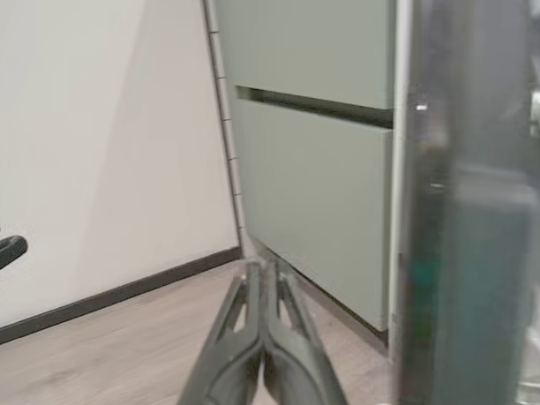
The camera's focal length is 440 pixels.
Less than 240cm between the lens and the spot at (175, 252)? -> Yes.
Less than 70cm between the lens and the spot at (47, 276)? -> No.
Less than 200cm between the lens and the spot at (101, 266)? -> Yes.
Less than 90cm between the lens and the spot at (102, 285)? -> No.
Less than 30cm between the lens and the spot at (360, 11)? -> No.
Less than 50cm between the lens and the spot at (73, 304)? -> No.
